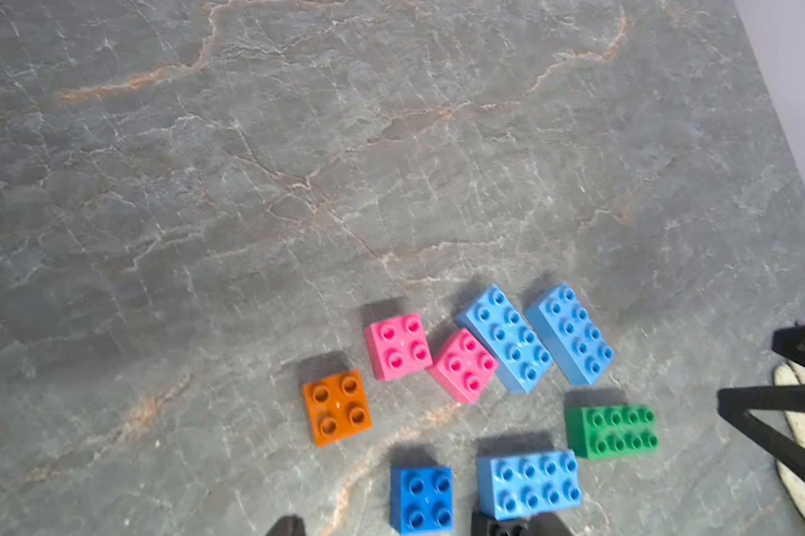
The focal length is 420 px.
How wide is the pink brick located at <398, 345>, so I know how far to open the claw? 35 mm
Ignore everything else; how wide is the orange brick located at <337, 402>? 32 mm
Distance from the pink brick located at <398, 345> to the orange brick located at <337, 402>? 47 mm
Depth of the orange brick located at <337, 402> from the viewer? 228 mm
